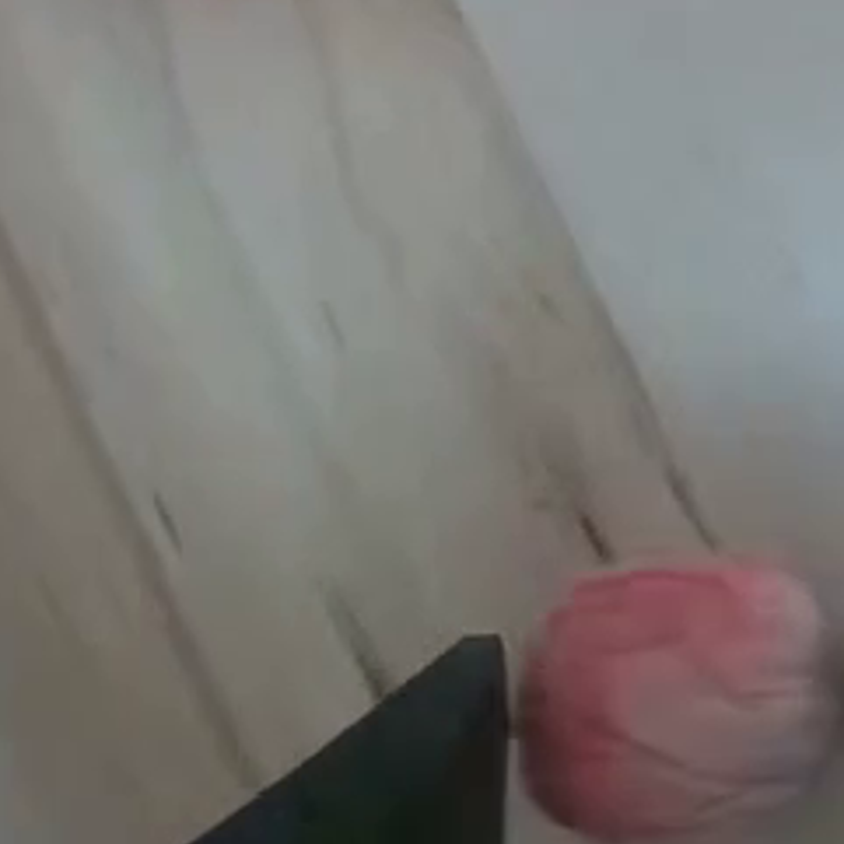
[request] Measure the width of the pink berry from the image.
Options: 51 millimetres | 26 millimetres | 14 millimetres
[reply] 26 millimetres
